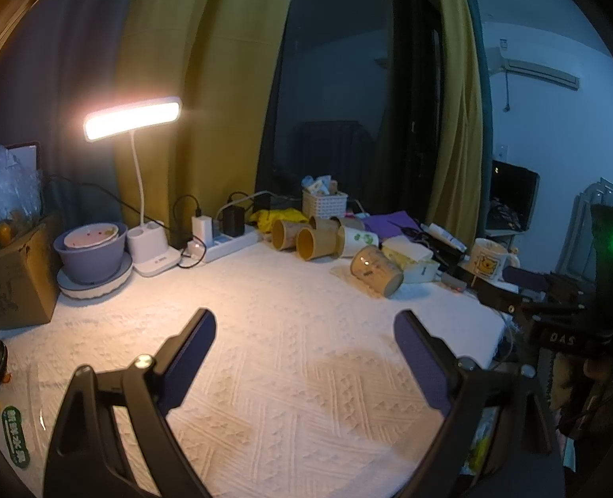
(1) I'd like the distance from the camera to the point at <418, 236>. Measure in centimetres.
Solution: The distance from the camera to the point at <418, 236> is 62.5 cm.
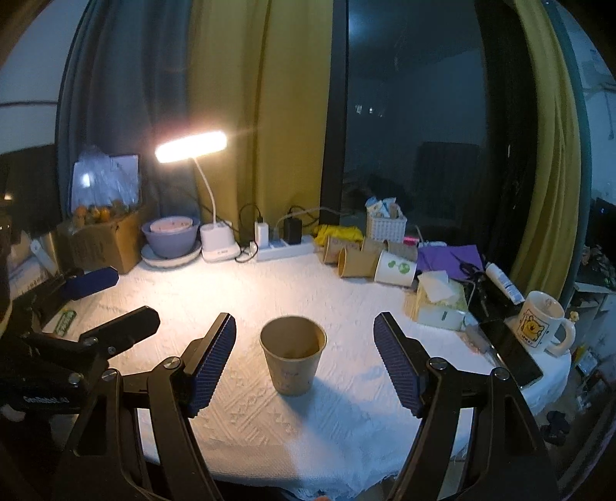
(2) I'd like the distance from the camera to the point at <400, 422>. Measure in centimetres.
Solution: The distance from the camera to the point at <400, 422> is 21.0 cm.
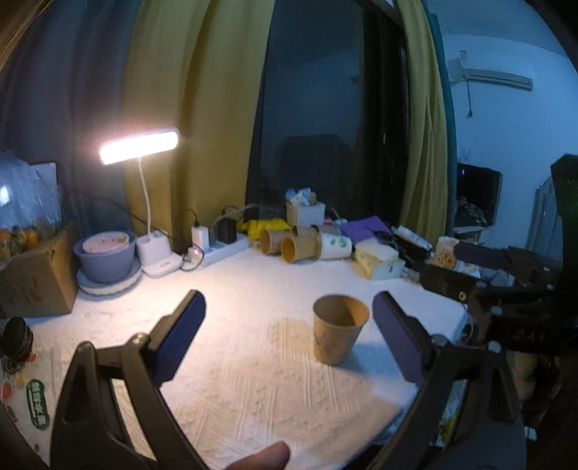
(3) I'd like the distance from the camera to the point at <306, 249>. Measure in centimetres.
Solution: The distance from the camera to the point at <306, 249> is 55.5 cm.
